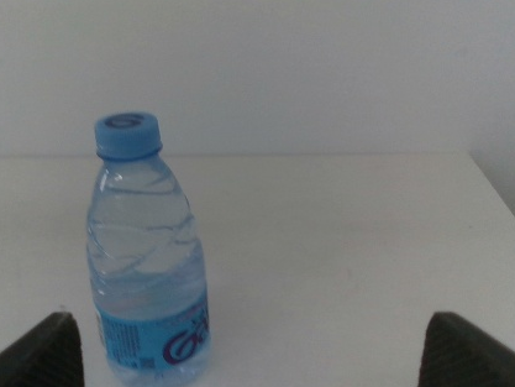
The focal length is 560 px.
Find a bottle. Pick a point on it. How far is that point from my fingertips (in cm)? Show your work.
Where the fingertips would meet: at (248, 358), depth ≈ 11.9 cm
Bottle: at (146, 266), depth ≈ 28.7 cm
Ahead = object depth - fingertip depth = 28.7 - 11.9 = 16.8 cm
Right of the fingertips ≈ -4.2 cm
Down from the fingertips ≈ -0.2 cm
Distance = √(ahead² + right² + down²) = √(16.8² + (-4.2)² + (-0.2)²) = 17.3 cm
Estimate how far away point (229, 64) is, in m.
0.598
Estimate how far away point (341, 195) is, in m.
0.555
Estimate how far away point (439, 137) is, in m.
0.625
